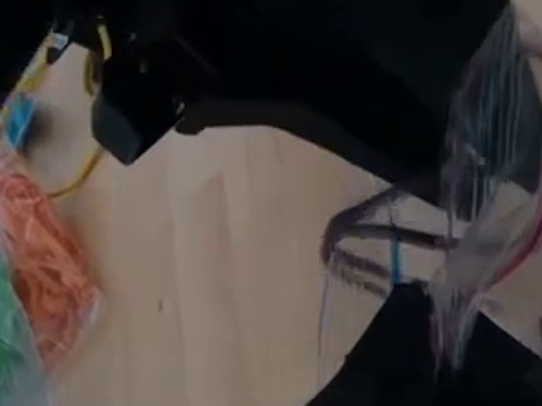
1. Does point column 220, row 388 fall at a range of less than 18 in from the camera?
yes
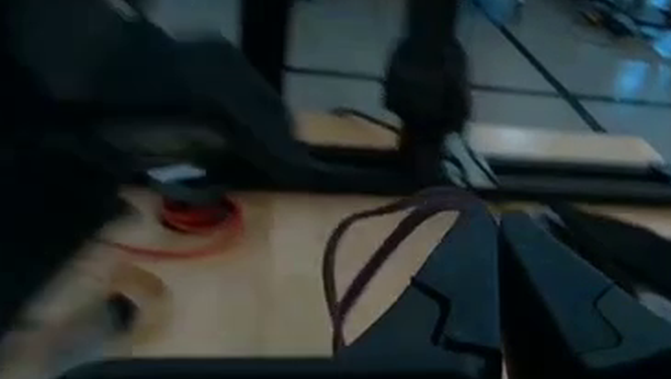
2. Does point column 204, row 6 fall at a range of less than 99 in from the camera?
no
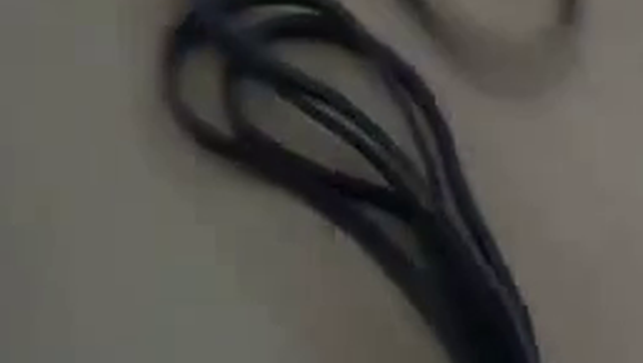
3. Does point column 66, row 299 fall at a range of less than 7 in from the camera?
yes
